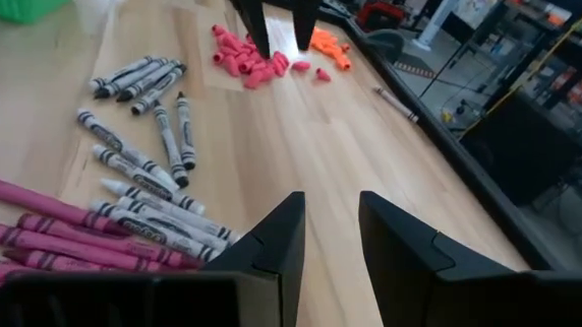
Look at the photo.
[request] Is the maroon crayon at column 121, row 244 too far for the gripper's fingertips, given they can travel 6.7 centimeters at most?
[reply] Yes.
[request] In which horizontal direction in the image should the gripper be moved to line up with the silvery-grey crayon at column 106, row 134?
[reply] left
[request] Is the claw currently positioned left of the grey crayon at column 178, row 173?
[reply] No.
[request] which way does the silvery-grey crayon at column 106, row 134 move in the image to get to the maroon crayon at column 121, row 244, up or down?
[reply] down
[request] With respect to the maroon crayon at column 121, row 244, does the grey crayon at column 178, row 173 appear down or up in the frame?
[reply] up
